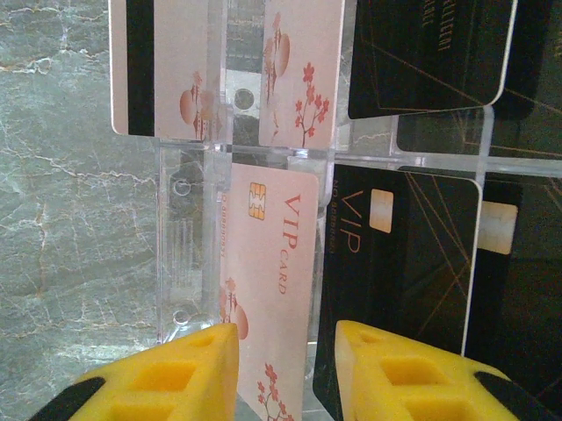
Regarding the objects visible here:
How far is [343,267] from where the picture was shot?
0.105 metres

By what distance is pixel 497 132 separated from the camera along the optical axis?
0.239ft

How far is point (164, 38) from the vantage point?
4.33 inches

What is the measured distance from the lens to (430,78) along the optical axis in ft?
0.259

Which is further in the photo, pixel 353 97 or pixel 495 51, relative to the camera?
pixel 353 97

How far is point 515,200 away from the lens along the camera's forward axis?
72 millimetres

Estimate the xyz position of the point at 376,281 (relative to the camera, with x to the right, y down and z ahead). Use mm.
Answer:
(25, 20, 93)

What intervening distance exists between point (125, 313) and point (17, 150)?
0.083 metres

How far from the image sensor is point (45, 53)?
135 millimetres

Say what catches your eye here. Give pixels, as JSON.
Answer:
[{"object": "clear rack", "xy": [189, 228]}]

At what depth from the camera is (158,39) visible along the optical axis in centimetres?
10.7

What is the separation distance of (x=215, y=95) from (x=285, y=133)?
1.98 inches

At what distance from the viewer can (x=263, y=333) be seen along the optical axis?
10.7cm

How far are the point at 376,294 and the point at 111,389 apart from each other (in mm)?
65

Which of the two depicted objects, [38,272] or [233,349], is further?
[38,272]

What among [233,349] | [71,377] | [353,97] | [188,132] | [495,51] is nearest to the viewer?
[495,51]

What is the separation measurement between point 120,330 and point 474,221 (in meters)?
0.156

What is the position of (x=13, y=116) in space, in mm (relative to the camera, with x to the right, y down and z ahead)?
(-109, -37, 137)
